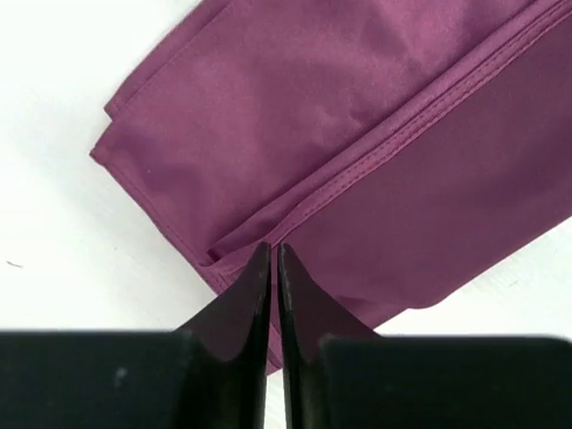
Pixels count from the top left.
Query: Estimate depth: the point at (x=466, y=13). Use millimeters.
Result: 182 millimeters, roughly.
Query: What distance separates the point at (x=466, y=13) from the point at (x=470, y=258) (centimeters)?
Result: My estimate is 10.5 centimeters.
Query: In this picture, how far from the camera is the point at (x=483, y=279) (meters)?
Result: Roughly 0.213 meters from the viewpoint.
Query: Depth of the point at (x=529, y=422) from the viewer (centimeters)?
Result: The camera is 3.2 centimeters from the point at (x=529, y=422).
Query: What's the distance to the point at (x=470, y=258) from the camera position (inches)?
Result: Roughly 8.2 inches from the viewpoint.
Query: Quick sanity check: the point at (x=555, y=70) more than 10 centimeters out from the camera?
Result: Yes
